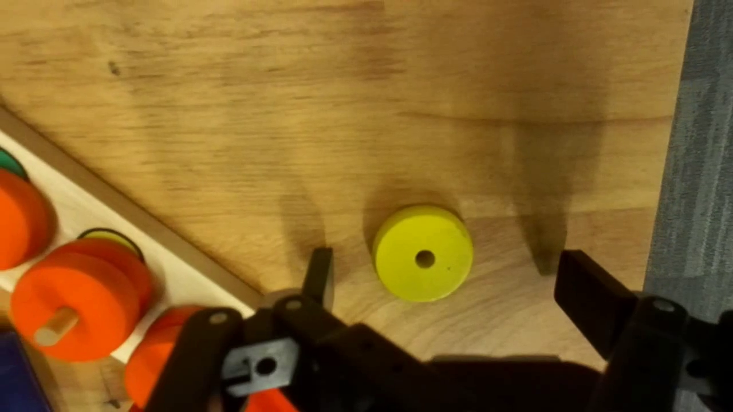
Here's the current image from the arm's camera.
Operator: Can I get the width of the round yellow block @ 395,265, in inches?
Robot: ~1.4in
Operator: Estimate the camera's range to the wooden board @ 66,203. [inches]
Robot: ~5.7in
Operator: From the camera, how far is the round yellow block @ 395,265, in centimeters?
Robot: ~15.3cm
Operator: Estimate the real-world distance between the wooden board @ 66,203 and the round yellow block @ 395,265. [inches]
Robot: ~4.6in
